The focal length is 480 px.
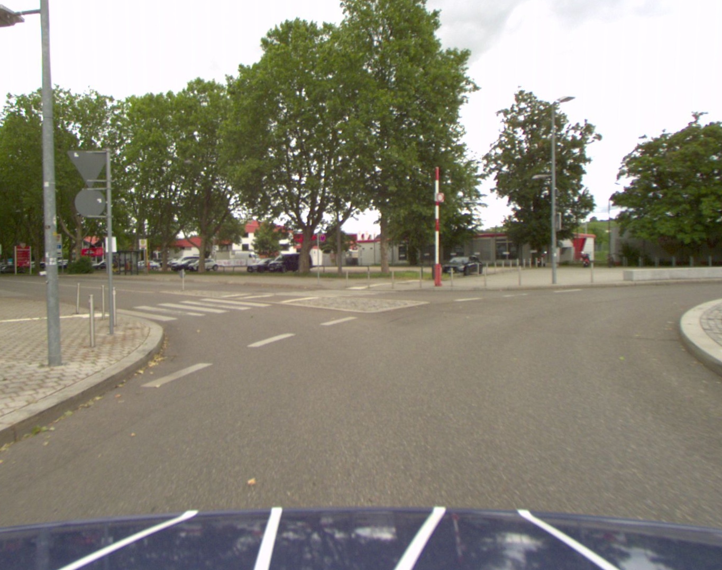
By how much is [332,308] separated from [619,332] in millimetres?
7981

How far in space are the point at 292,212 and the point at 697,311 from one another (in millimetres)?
28557

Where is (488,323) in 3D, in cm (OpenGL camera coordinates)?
(295, -93, -1259)

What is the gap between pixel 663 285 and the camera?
24.4m

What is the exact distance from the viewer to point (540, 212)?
46.5m

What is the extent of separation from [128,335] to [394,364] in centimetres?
578

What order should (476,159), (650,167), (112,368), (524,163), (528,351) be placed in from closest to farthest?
(112,368), (528,351), (650,167), (524,163), (476,159)

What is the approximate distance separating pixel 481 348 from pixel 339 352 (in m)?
2.68

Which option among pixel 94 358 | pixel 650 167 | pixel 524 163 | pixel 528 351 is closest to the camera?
pixel 94 358

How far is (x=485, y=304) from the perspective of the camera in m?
17.9

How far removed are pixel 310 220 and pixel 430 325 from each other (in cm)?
2779

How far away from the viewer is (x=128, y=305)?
55.7ft

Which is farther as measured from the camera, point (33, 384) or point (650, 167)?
point (650, 167)

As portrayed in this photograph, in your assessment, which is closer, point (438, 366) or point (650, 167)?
point (438, 366)

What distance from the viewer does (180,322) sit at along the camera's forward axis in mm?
12613

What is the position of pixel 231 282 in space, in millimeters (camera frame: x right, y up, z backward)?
(-9059, 147, -31895)

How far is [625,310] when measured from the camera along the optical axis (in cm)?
1504

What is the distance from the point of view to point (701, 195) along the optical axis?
40409 millimetres

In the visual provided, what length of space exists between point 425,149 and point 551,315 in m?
19.0

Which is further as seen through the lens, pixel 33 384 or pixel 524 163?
pixel 524 163

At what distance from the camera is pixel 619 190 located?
45188 millimetres

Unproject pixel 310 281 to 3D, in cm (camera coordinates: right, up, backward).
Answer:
(-357, 23, -3119)

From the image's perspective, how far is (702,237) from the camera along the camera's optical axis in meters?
39.5
